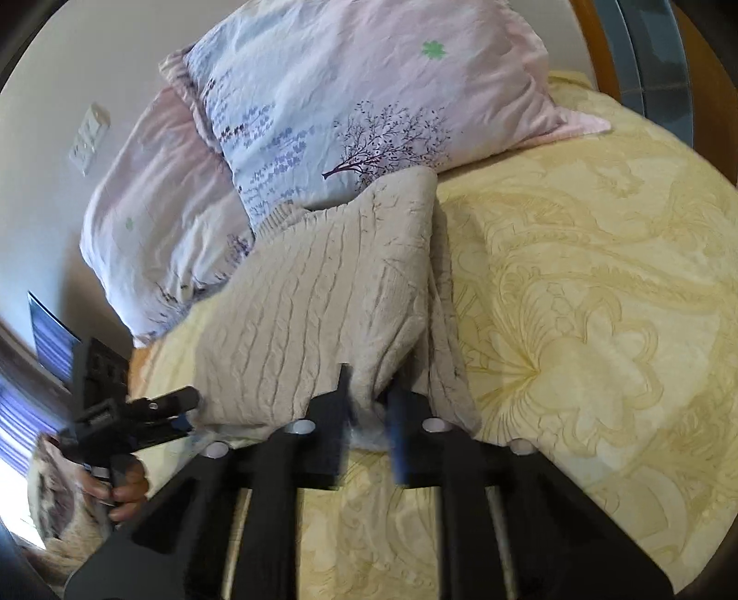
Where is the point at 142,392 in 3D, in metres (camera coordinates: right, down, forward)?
(-0.472, 0.193, 0.434)

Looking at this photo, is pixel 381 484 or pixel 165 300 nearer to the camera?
pixel 381 484

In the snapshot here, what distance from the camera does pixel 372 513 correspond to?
4.85 inches

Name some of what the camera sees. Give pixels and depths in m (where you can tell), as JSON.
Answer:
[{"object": "bedspread", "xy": [600, 323], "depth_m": 0.121}, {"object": "sweater", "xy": [323, 299]}]

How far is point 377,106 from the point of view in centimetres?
23.0

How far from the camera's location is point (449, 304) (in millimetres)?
178

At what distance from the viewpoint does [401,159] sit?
261 mm

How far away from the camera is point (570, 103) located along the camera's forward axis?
0.239 m

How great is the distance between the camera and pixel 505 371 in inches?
5.60

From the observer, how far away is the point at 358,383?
0.335 ft

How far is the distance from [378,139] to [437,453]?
10.66 inches

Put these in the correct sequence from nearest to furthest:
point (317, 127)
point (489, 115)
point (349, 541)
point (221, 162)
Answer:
1. point (349, 541)
2. point (489, 115)
3. point (317, 127)
4. point (221, 162)

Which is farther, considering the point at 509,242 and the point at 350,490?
the point at 509,242

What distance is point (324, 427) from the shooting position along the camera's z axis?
81 millimetres

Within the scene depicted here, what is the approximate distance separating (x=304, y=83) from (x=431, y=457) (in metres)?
0.322

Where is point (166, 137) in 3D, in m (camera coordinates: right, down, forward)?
(-0.309, -0.248, 0.300)

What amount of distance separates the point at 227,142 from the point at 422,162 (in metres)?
0.258

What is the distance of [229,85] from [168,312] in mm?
432
